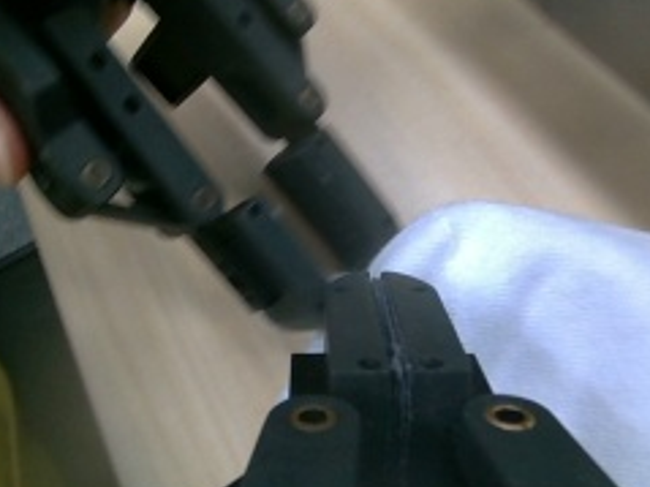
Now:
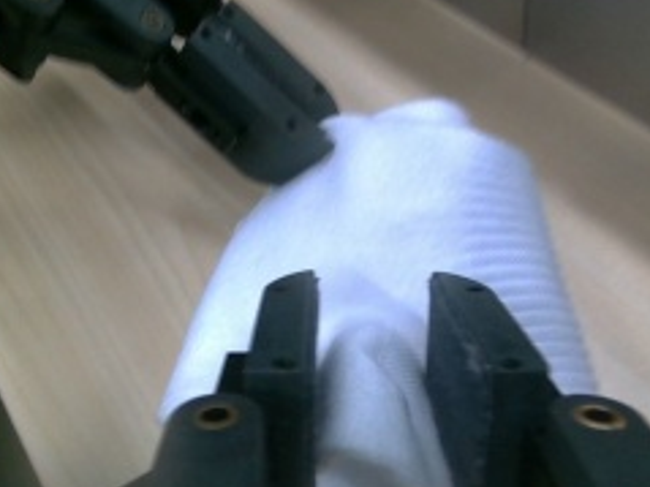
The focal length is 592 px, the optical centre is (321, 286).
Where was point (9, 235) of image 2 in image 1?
[172, 374]
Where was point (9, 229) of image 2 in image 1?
[172, 366]
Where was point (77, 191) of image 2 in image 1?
[255, 334]
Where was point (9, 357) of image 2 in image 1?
out of view
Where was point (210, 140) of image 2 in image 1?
moved
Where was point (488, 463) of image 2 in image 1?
on the gripper
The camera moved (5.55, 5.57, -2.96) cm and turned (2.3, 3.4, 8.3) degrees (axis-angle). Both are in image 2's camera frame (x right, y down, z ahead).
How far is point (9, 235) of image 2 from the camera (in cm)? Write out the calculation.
Match in image 1: (172, 374)
Lens distortion: small
With the camera's turn undone = (172, 374) rotated by (-2.3, -3.4, -8.3) degrees = (149, 424)
Shift in y = 424 − 235 = 189 px
Pixels from centre = 424 − 286 = 138 px
Depth = (focal length × move down − pixels from centre × move ahead) ÷ shift = (592 × 5.57 − 138 × (-2.96)) ÷ 189 = (3297.44 − (-408.48)) ÷ 189 = 3705.92 ÷ 189 = 19.6 cm
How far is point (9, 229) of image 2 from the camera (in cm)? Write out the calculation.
Match in image 1: (172, 366)
Lens distortion: small
With the camera's turn undone = (172, 366) rotated by (-2.3, -3.4, -8.3) degrees = (148, 416)
Shift in y = 416 − 229 = 187 px
Pixels from centre = 416 − 286 = 130 px
Depth = (focal length × move down − pixels from centre × move ahead) ÷ shift = (592 × 5.57 − 130 × (-2.96)) ÷ 187 = (3297.44 − (-384.8)) ÷ 187 = 3682.24 ÷ 187 = 19.7 cm
